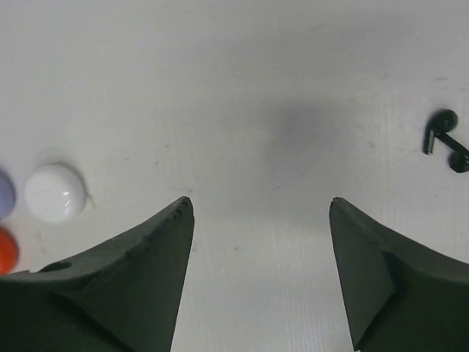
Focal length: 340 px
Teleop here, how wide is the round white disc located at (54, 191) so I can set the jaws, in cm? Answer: Around 5.0cm.
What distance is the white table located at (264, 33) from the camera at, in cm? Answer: Around 24.0cm.
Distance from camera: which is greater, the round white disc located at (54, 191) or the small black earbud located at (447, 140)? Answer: The round white disc.
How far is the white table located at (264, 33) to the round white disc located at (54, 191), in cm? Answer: Around 20.8cm.
